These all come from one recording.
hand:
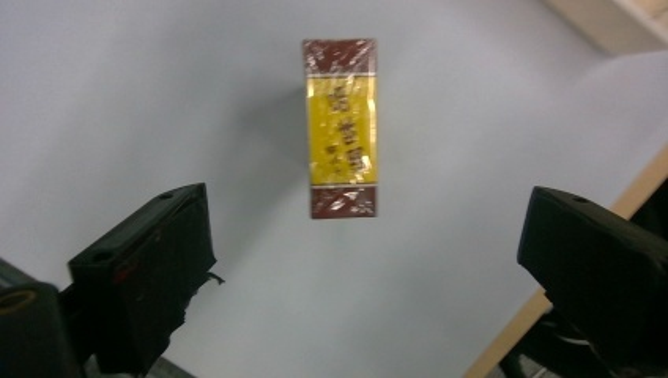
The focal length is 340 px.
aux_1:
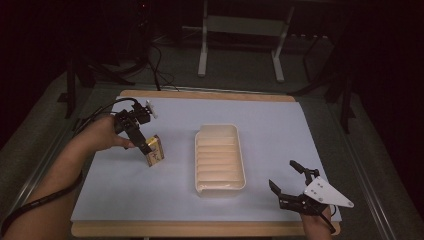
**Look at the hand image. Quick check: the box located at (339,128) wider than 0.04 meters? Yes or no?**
No.

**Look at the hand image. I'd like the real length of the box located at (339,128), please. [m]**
0.058 meters.

